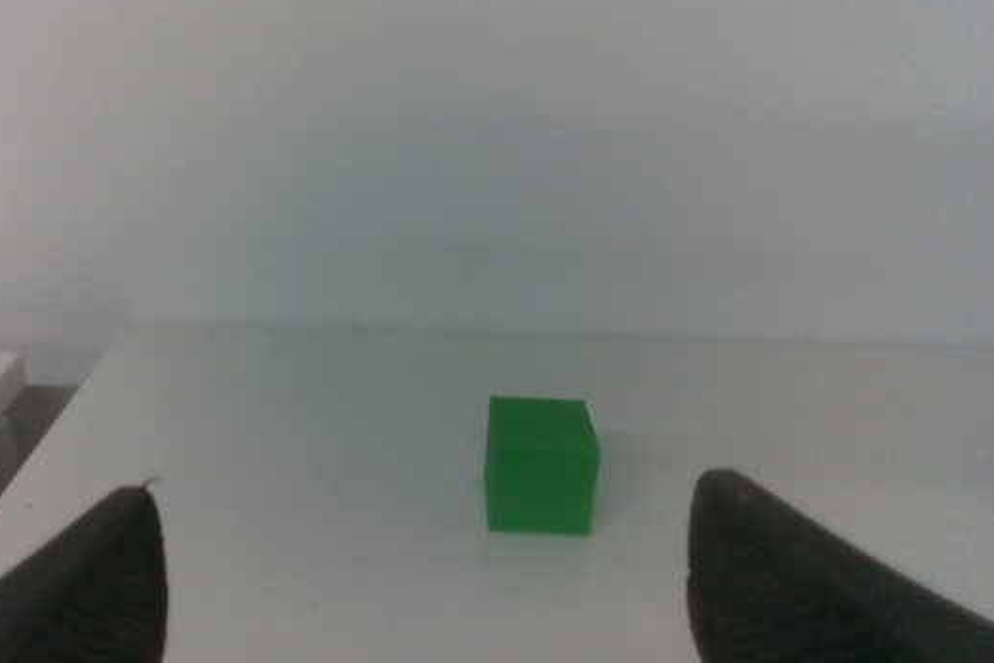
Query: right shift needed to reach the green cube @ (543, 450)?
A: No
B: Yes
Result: B
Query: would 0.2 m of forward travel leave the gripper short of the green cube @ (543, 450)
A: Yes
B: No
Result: A
